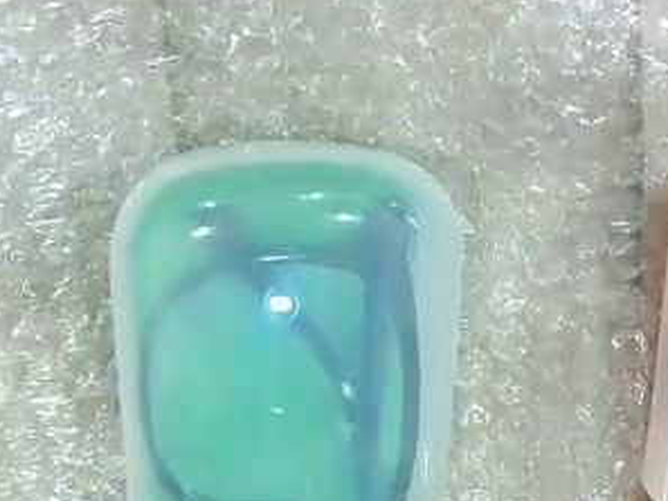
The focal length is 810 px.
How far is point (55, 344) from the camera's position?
0.512 feet

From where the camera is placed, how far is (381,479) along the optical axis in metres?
0.144

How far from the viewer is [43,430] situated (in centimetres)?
15.9

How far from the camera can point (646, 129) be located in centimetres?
16.2

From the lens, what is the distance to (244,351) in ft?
0.446

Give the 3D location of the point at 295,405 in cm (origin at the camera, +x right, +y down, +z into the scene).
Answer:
(-0.7, 2.7, 13.8)

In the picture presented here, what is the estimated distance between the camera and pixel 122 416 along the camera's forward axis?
14.6 cm

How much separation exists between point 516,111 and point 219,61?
5.8cm

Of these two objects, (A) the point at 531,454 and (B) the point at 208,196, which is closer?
(B) the point at 208,196

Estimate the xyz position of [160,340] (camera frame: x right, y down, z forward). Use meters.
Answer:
(-0.029, 0.015, 0.135)

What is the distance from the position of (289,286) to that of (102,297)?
0.043 metres

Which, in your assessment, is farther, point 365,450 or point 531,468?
point 531,468

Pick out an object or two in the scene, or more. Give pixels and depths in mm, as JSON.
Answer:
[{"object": "mint green case", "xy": [284, 466], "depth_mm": 140}]

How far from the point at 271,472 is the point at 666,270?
9.5 cm

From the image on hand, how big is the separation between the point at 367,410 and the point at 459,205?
4.6cm

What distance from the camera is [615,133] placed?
0.528 ft

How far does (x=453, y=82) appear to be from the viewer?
155 millimetres

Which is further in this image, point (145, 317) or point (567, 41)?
point (567, 41)
